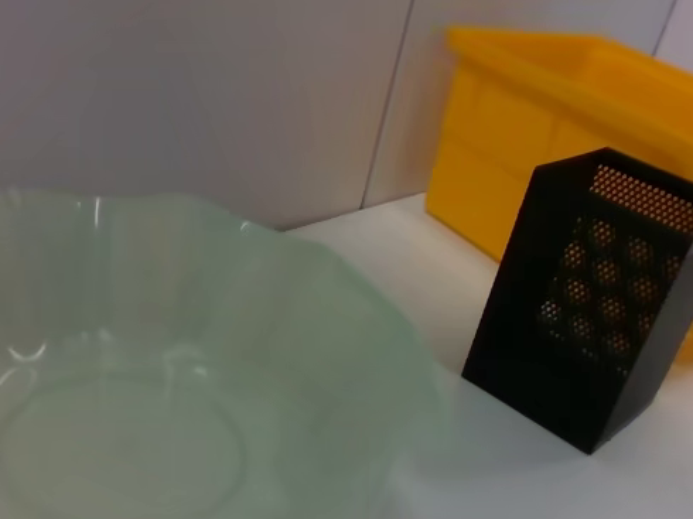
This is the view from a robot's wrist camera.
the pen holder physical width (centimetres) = 9.3
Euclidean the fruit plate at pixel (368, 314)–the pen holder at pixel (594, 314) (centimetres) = 9.7
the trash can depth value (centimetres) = 47.5
